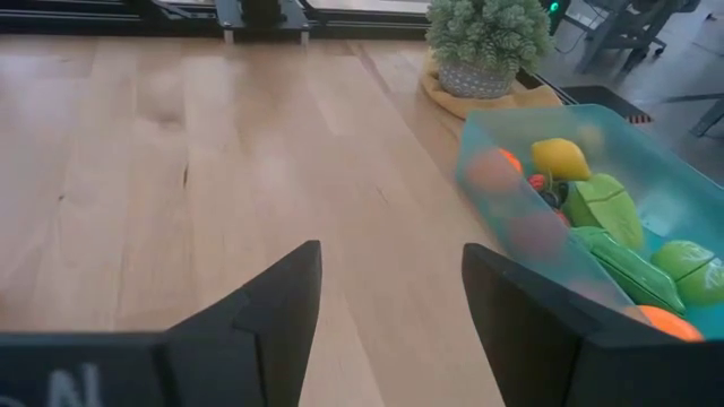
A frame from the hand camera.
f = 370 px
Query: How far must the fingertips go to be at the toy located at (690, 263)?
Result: 11.8in
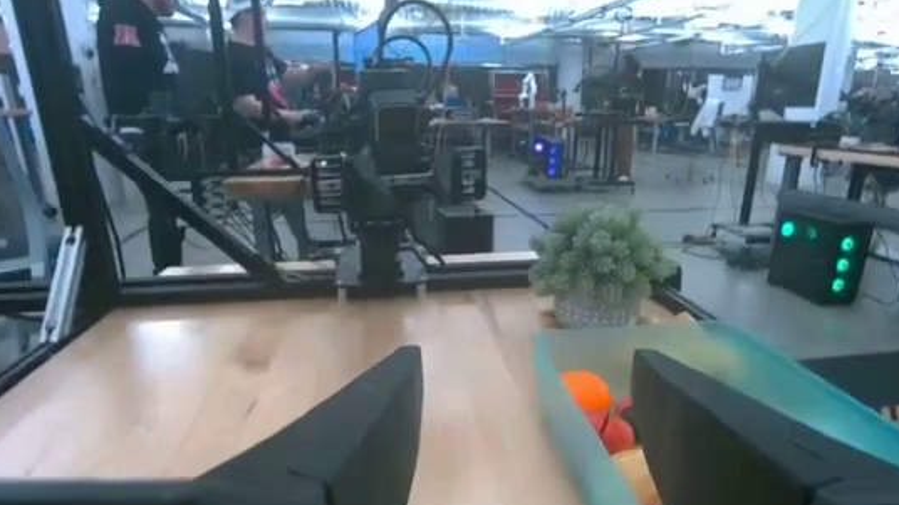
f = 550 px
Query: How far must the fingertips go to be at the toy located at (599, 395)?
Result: 13.7in
